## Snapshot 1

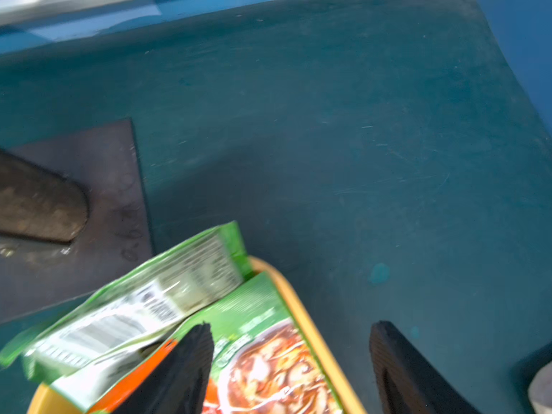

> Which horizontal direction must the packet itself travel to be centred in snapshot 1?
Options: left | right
right
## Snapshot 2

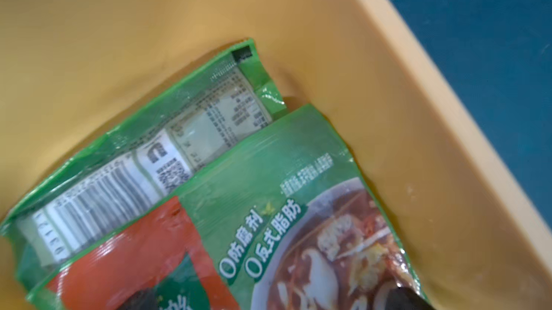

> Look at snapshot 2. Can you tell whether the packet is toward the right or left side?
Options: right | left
left
